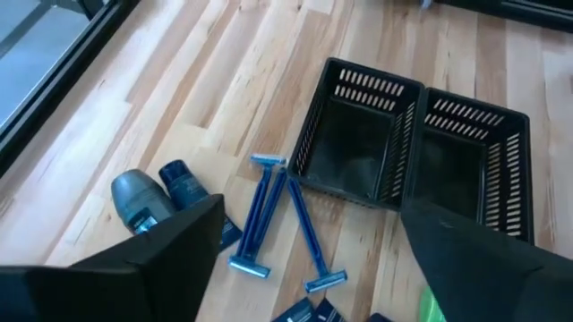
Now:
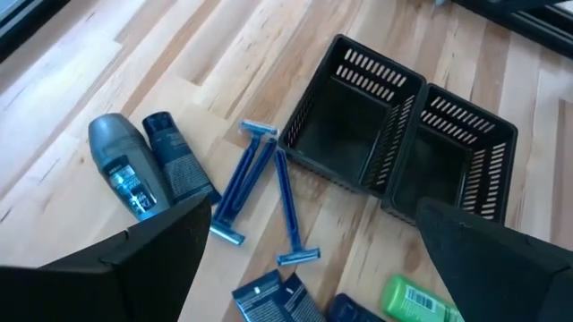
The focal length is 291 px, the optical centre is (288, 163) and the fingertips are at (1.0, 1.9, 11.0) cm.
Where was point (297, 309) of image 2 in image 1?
out of view
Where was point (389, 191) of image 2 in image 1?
[404, 202]
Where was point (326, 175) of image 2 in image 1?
[340, 196]
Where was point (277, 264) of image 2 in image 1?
[306, 291]
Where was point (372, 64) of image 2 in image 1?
[367, 80]
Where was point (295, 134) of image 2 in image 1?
[304, 160]
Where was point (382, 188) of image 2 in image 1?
[398, 199]
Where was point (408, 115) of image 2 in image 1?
[412, 123]
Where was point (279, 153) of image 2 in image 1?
[292, 181]
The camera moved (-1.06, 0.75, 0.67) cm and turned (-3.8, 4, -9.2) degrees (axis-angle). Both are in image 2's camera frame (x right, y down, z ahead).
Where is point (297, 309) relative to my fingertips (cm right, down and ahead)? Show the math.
Same point in image 1: out of view, so can't triangulate
Depth ≈ 24.1 cm
Right of the camera = (x − centre x) × depth / focal length = (297 − 288) × 24.1 / 291 = 0.7 cm
Down from the camera = (y − centre y) × depth / focal length = (309 − 163) × 24.1 / 291 = 12.1 cm
From the fingertips = (right, down, depth) − fingertips = (0.7, 12.1, 24.1) − (1.0, 1.9, 11.0) = (-0.3, 10.2, 13.1) cm
Would the fingertips close on that exact spot? no
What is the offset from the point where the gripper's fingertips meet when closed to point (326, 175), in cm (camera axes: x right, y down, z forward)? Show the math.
Same point in image 1: (340, 196)
Lens distortion: small
With the camera's turn undone = (340, 196) rotated by (3.8, -4, 9.2) degrees = (315, 183)
Parallax in x = 315 − 326 = -11 px
Pixels from centre = 315 − 288 = 27 px
Depth = (focal length × move right − pixels from centre × move ahead) / parallax = (291 × (-1.06) − 27 × 0.67) / (-11) = (-308.46 − 18.09) / (-11) = -326.55 / (-11) = 29.7 cm
Right of the camera = (x − centre x) × depth / focal length = (326 − 288) × 29.7 / 291 = 3.9 cm
Down from the camera = (y − centre y) × depth / focal length = (175 − 163) × 29.7 / 291 = 1.2 cm
From the fingertips = (right, down, depth) − fingertips = (3.9, 1.2, 29.7) − (1.0, 1.9, 11.0) = (2.9, -0.7, 18.7) cm
Would the fingertips close on that exact spot? no
